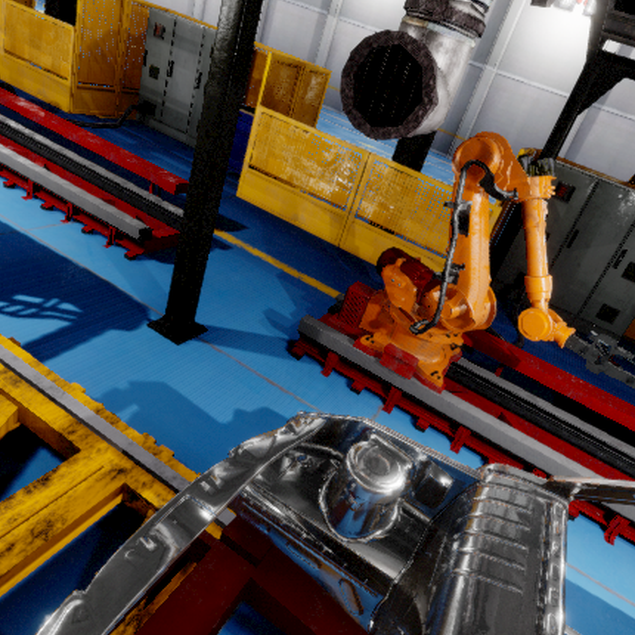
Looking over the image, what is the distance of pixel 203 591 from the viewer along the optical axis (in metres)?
2.14

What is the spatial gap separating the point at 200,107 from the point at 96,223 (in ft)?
16.0

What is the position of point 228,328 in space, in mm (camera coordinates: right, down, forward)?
(-829, 90, 4567)

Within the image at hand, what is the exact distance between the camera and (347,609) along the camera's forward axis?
2137mm

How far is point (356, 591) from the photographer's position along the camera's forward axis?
2.07 m

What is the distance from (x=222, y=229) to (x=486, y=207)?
4089mm

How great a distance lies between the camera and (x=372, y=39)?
258 centimetres

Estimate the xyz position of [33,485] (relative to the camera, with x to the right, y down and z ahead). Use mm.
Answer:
(-1414, 830, 2541)

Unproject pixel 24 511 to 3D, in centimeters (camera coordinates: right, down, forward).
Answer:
(-138, 91, 242)

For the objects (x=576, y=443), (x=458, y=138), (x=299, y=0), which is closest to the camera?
(x=576, y=443)

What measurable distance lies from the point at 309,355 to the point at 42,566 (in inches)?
102

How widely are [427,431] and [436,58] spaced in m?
2.91

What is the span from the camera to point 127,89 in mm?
9829

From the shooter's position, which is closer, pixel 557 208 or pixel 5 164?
pixel 5 164

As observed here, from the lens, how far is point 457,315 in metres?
3.67

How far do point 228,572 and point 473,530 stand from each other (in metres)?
1.15

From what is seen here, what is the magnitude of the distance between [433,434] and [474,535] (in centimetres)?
246

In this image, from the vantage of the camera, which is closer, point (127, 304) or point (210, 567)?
point (210, 567)

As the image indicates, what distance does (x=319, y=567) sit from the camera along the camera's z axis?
2.14 metres

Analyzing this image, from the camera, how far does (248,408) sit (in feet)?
12.3

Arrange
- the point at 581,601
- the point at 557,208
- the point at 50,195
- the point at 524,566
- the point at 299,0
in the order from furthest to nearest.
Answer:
1. the point at 299,0
2. the point at 557,208
3. the point at 50,195
4. the point at 581,601
5. the point at 524,566

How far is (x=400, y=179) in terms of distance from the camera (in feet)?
21.2

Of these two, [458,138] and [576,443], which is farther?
[458,138]
